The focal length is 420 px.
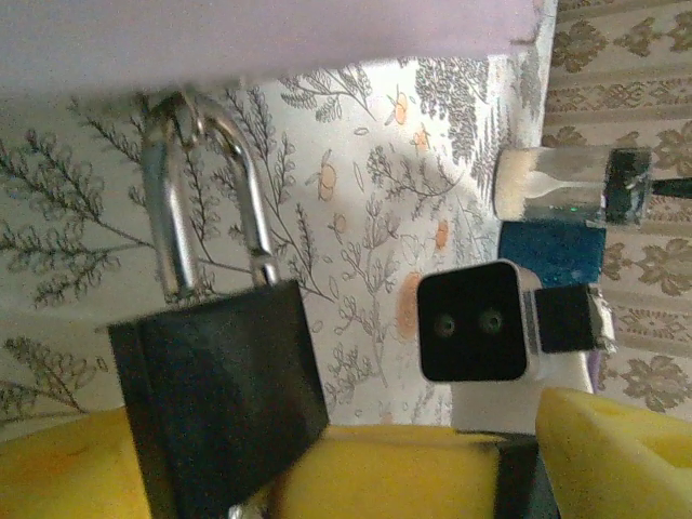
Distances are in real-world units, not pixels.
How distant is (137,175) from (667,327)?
0.596 m

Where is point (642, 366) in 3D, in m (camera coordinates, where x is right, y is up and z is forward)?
(0.358, -0.129, 0.509)

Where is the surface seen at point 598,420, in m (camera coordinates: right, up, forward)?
(0.044, -0.028, 0.074)

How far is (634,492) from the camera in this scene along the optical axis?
6.2 cm

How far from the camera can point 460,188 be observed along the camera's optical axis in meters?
0.289

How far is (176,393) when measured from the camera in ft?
0.185

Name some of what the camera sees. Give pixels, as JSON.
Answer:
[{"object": "padlock", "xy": [216, 400]}]

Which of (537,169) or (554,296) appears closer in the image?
(554,296)

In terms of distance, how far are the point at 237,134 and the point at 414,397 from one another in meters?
0.201

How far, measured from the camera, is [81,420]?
0.262ft

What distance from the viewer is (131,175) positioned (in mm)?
96

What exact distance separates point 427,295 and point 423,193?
0.090 m

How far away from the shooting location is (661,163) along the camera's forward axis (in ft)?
1.671

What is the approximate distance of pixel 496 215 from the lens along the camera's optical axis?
379mm

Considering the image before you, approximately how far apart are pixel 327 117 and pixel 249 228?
0.184 ft

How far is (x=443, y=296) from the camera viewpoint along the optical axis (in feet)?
0.526

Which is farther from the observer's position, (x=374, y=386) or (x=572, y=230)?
(x=572, y=230)
